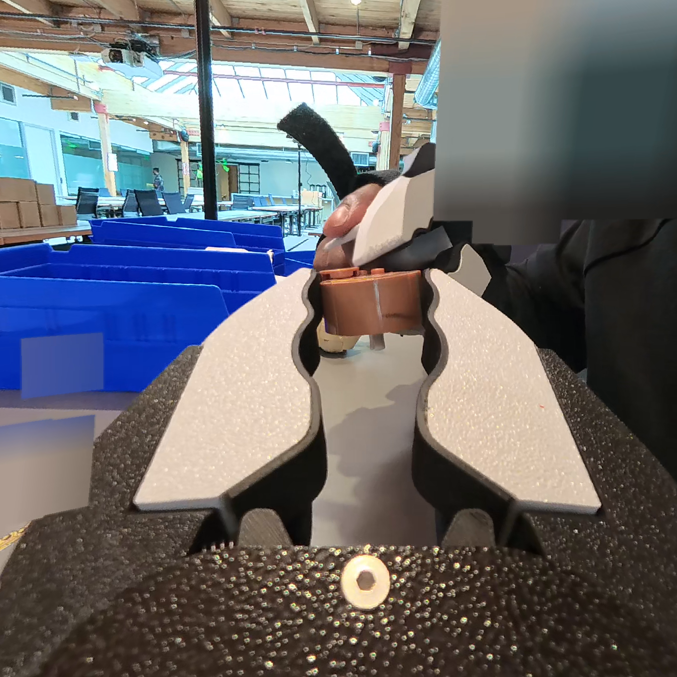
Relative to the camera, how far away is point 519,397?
0.078 meters

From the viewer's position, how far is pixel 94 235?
2.448ft

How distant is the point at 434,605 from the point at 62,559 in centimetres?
5.0

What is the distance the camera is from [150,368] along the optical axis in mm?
365

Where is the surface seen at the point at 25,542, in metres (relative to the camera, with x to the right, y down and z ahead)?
(-0.043, 0.028, 0.063)

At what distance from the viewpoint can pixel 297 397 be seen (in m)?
0.081

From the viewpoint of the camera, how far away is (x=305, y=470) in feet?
0.244

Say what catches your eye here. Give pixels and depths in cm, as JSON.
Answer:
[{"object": "grey table", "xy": [361, 425], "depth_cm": 33.2}]

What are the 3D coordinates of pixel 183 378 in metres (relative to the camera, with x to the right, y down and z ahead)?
(-0.032, 0.008, 0.088)

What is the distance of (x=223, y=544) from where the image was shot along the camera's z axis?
7.0cm

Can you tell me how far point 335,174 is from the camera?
21.9 centimetres

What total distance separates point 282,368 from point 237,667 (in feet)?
0.166

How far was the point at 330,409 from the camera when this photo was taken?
35.5 centimetres
